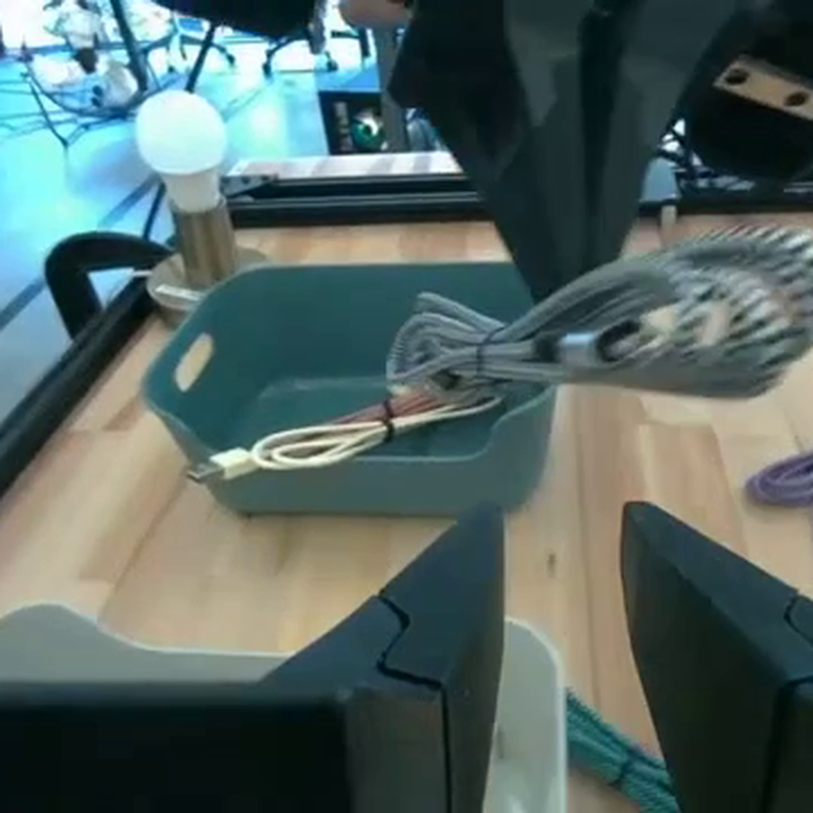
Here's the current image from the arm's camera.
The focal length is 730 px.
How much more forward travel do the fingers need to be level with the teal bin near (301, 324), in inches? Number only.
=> 13.8
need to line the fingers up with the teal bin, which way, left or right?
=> left
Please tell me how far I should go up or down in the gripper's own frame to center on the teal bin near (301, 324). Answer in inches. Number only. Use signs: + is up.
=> -1.9
